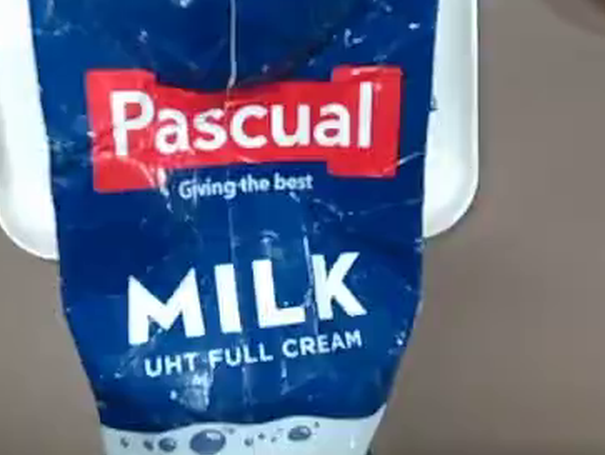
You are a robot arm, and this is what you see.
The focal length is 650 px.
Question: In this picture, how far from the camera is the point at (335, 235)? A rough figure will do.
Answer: I'd say 0.10 meters.

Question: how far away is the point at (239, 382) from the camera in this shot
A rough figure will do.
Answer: About 0.10 meters.

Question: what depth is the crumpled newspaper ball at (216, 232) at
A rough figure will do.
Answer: This photo doesn't show any crumpled newspaper ball.

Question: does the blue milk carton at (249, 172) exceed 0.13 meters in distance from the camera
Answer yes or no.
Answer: no

